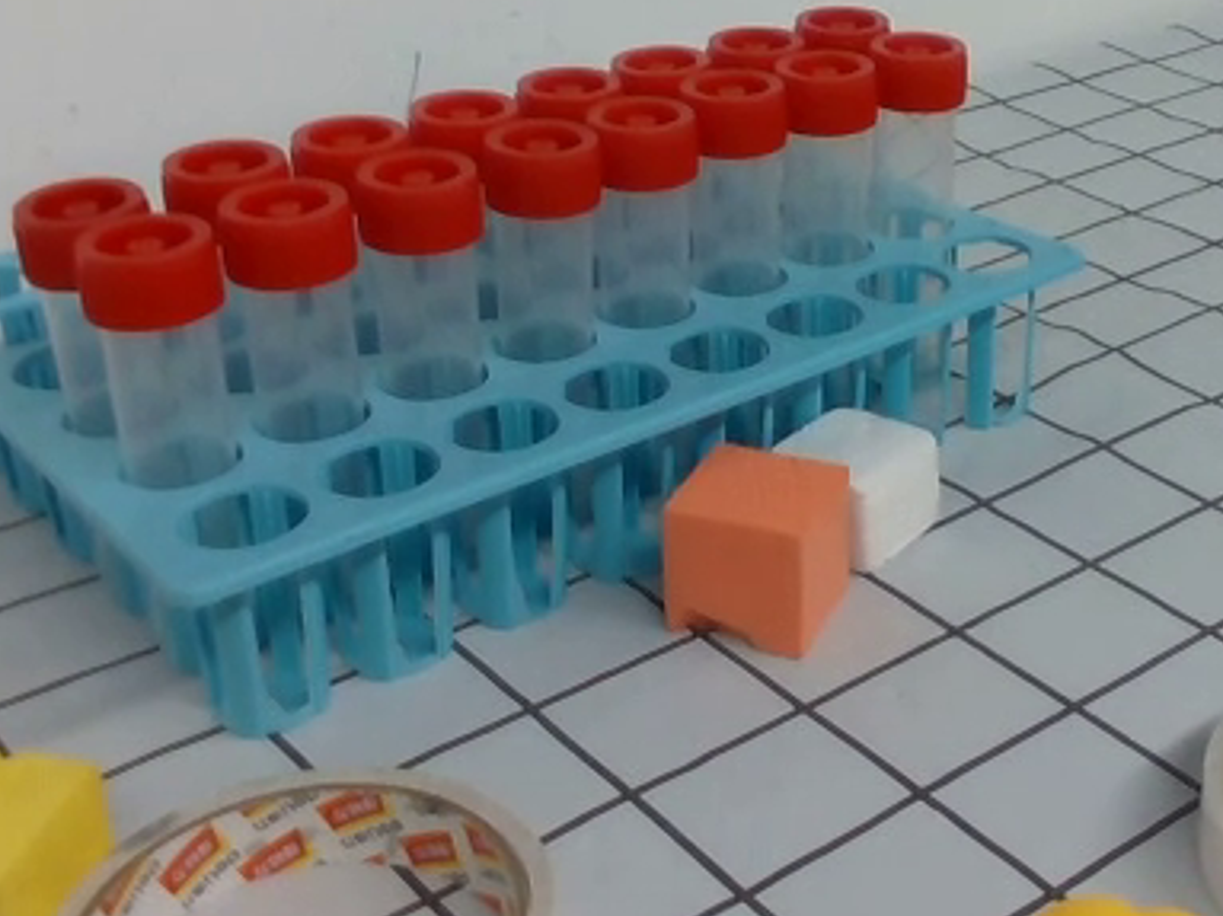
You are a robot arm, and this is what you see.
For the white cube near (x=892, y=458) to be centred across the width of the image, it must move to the left.
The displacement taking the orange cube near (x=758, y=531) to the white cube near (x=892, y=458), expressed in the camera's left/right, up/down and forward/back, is 0.033 meters to the right, 0.015 meters up and 0.044 meters forward.
